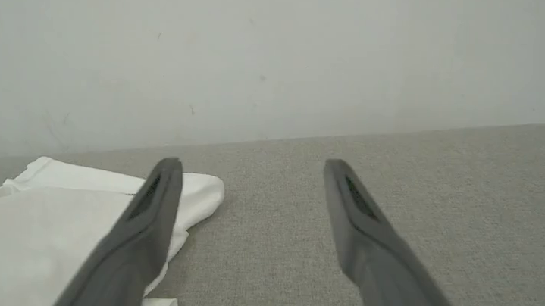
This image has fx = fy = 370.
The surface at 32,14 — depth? I'd estimate 0.537 meters.
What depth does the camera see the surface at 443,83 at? It's 0.590 meters away.
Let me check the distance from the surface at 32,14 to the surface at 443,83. roughly 0.645 meters
